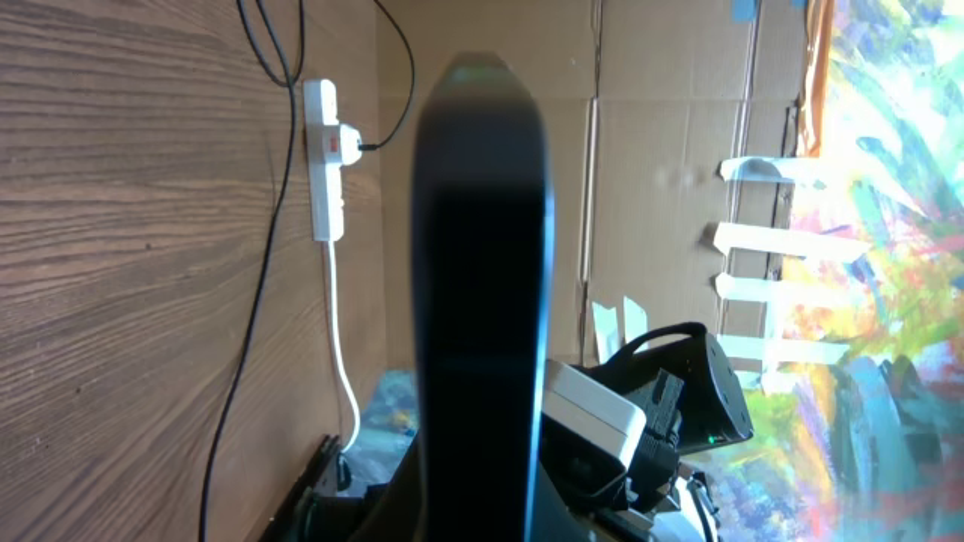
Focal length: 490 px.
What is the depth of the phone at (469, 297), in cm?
5.1
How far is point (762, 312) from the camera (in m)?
1.082
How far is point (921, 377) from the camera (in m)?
1.110
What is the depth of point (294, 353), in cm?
58.7
